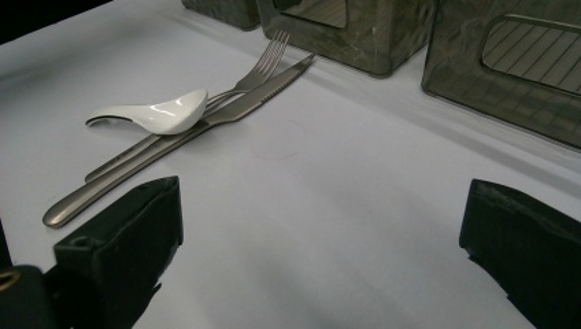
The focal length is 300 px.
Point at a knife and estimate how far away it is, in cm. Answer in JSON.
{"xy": [67, 209], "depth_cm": 19.1}
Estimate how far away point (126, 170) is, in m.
0.205
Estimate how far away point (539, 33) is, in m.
0.234
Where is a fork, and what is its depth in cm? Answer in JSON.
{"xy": [259, 74], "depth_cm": 25.9}
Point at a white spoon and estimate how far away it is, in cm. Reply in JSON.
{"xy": [166, 118], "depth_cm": 21.1}
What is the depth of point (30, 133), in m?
0.263
